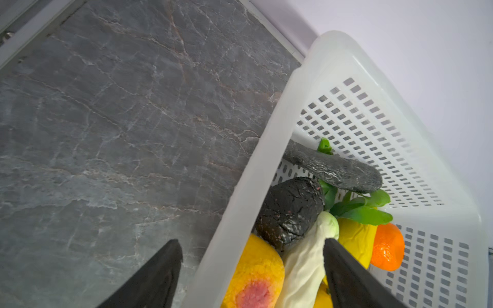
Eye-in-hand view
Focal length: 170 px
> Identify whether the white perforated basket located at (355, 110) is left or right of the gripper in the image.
Right
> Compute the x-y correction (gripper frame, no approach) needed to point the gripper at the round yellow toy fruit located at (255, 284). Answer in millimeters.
Right 5 millimeters, down 50 millimeters
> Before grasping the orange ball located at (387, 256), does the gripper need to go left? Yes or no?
No
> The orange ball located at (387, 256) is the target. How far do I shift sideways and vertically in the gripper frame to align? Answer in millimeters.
Right 185 millimeters, down 130 millimeters
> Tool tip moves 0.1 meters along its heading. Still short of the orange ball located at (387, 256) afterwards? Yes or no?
No
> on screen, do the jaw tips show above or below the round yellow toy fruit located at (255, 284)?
Above
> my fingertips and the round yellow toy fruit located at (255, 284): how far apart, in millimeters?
52 millimeters
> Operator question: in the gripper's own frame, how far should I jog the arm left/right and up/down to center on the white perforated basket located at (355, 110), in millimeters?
Right 109 millimeters, up 44 millimeters
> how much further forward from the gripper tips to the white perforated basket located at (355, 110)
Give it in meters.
0.112 meters
